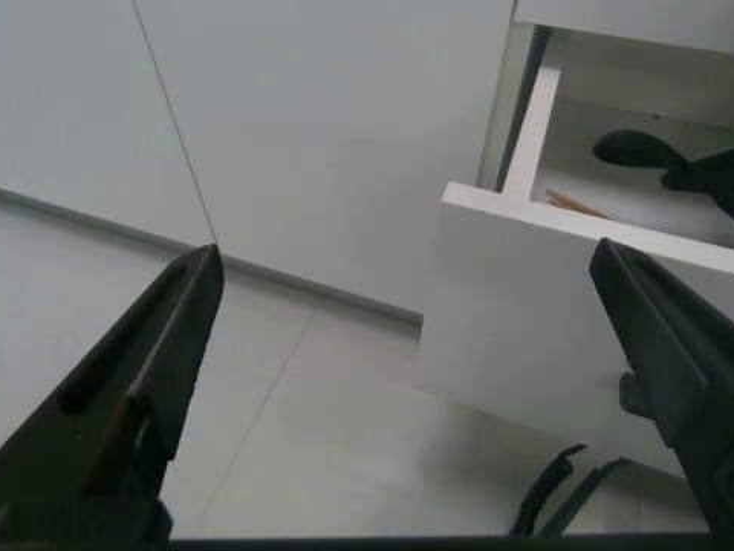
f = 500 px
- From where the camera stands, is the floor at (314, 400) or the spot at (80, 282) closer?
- The floor at (314, 400) is closest.
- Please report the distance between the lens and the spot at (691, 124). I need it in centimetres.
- Close to 60.4 cm.
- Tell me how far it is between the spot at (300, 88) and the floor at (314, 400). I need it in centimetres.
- Best guess: 45.2 cm.
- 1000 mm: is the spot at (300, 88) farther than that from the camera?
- nope
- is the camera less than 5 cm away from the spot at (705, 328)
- nope
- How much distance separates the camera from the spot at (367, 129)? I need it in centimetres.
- That's 53.2 cm.
